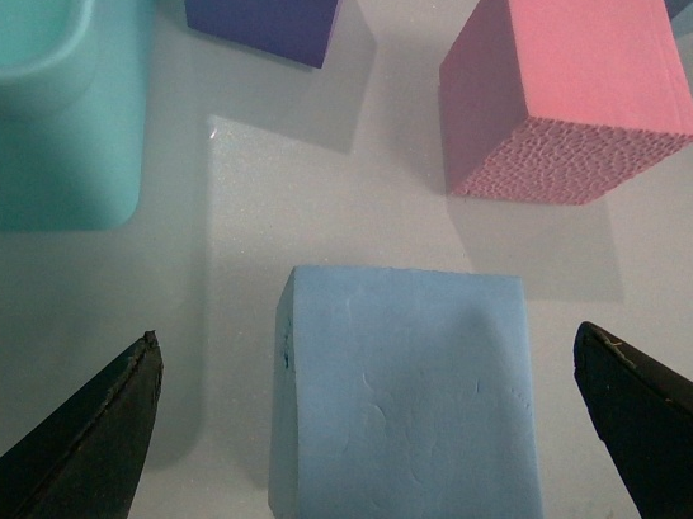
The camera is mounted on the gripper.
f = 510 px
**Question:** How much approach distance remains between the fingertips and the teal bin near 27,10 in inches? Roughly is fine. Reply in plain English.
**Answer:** The along-axis distance from the fingertips to the teal bin works out to 6 inches.

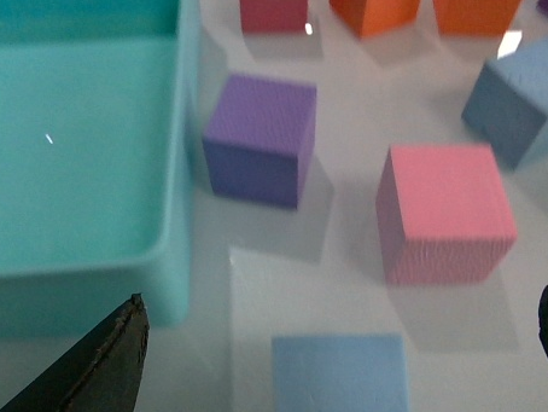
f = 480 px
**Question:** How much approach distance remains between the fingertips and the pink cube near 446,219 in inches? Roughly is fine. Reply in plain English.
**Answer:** The along-axis distance from the fingertips to the pink cube near 446,219 works out to 5 inches.

